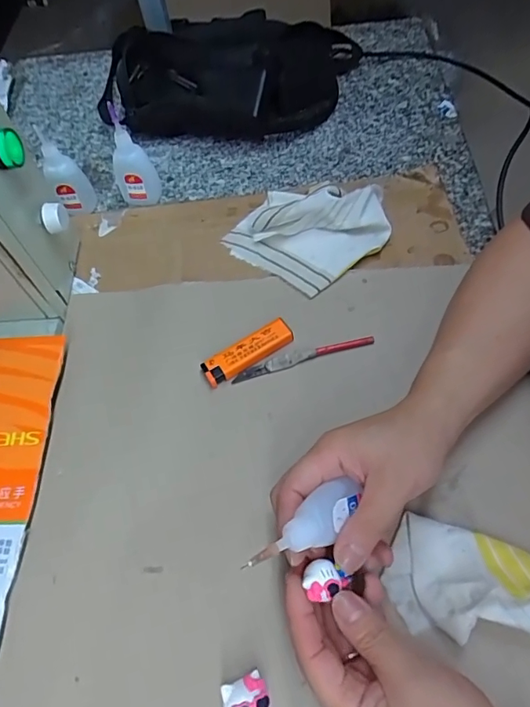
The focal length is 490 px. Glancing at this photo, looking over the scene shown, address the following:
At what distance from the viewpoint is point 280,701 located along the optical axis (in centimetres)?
28.9

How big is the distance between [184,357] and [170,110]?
11.91 inches

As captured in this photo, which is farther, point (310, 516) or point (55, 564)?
point (55, 564)

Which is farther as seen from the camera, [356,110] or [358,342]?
[356,110]

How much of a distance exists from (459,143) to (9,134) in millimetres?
456

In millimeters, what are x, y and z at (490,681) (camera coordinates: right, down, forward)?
(132, 192, 285)

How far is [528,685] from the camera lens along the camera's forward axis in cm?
28.3

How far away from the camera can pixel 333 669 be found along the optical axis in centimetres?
25.0

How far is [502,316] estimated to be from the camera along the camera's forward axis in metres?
0.347

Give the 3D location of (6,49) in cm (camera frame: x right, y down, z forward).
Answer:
(-109.3, -128.5, 205.6)

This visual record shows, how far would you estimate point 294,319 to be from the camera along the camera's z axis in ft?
1.411

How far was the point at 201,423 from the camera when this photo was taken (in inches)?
15.55

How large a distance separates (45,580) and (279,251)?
0.332 meters

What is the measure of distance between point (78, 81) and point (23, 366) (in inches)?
19.03

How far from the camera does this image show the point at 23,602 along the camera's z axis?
327 mm

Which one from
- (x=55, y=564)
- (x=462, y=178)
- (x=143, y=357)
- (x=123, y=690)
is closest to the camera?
(x=123, y=690)

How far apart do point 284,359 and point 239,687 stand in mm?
227

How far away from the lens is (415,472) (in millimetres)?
284

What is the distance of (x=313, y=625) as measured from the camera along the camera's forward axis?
0.265m

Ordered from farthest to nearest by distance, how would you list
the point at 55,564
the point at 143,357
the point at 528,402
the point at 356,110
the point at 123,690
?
1. the point at 356,110
2. the point at 143,357
3. the point at 528,402
4. the point at 55,564
5. the point at 123,690

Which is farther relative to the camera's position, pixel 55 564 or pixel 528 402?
pixel 528 402

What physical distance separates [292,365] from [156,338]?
12.6 cm

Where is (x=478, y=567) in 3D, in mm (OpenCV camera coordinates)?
(134, 134, 305)
